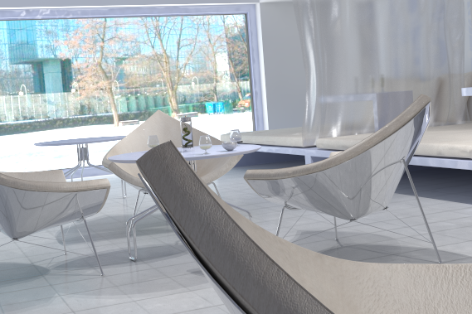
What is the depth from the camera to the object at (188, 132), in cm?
398.9
